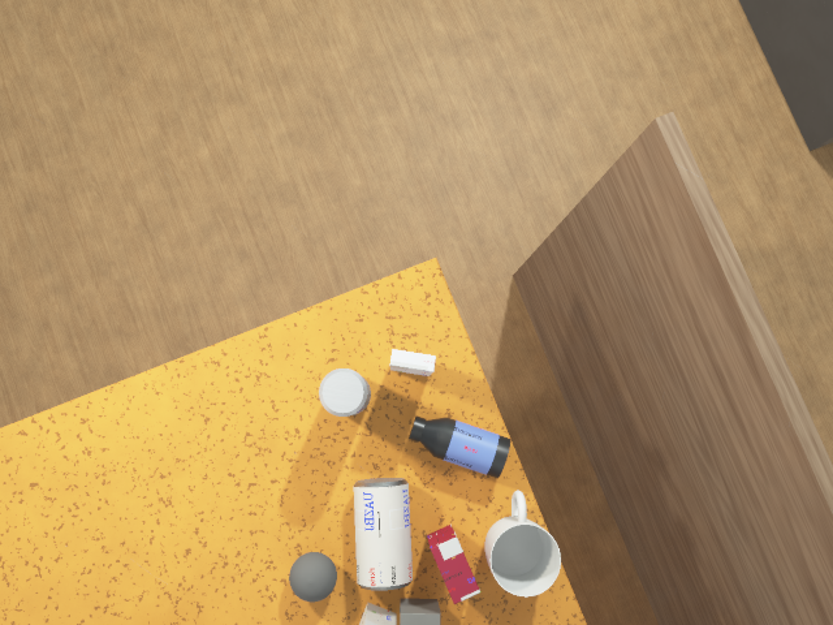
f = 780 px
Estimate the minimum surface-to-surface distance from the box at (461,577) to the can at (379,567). 20 mm
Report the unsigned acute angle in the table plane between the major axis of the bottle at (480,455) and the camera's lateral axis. 19 degrees
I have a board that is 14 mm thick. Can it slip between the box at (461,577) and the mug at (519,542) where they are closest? yes
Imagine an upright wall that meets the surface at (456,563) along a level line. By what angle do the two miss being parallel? 90 degrees
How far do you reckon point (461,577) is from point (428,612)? 65 mm
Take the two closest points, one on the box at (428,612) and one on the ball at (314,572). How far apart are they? 80 mm
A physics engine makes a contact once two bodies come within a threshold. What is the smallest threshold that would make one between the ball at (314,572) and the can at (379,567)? 24 mm
